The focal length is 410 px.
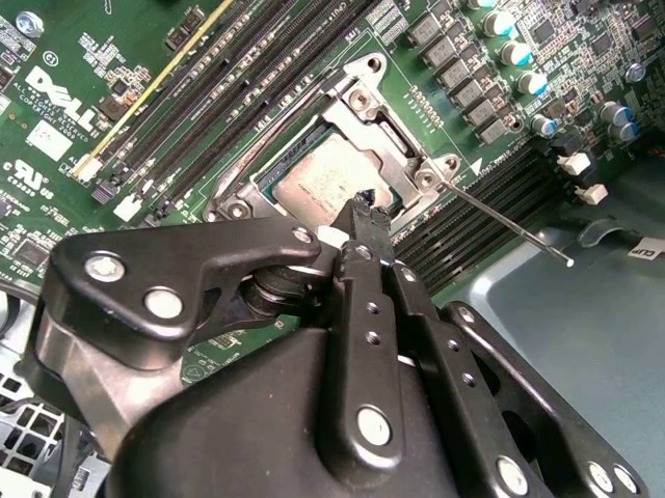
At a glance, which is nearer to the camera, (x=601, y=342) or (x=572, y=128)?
(x=601, y=342)

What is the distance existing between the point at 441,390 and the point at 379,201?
0.112m

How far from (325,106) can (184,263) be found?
0.345 ft

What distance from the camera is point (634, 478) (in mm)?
85

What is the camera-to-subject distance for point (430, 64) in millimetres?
159

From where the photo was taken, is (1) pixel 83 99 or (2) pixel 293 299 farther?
(1) pixel 83 99

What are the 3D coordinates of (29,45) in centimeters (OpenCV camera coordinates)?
(-10.8, -7.2, 14.6)

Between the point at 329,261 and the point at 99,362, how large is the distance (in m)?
0.067

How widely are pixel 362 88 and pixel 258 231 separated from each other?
8.6cm

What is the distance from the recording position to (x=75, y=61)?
15.0cm

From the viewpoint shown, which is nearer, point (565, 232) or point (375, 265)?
point (375, 265)

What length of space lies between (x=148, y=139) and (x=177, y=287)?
4.43 inches

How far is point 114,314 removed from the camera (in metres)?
0.064

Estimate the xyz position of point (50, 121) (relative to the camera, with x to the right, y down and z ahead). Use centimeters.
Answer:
(-11.0, -4.9, 15.9)

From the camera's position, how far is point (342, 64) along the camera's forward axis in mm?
159

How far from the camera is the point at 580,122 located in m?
0.181

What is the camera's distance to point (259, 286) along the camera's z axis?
0.110 metres

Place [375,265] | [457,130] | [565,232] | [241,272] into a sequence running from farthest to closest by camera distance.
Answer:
1. [565,232]
2. [457,130]
3. [375,265]
4. [241,272]

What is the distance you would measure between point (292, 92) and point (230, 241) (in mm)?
91

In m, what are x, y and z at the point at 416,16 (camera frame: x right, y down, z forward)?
(0.032, -0.087, 0.153)

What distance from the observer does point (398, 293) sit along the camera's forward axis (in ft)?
0.374

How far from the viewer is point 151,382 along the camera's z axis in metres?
0.066

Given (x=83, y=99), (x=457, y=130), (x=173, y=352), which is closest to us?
(x=173, y=352)
